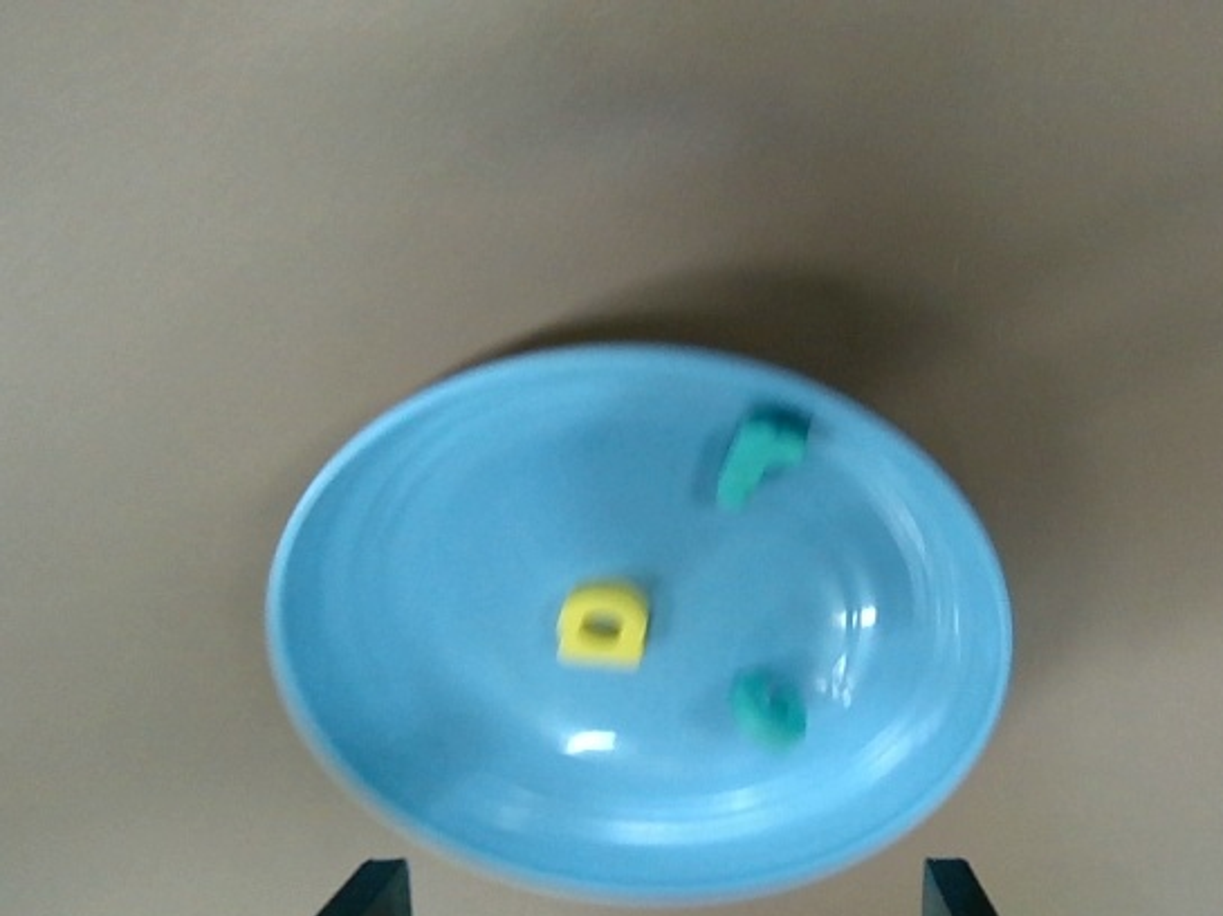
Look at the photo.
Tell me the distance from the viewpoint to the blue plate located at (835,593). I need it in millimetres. 242 mm
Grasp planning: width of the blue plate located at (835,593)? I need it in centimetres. 19 cm
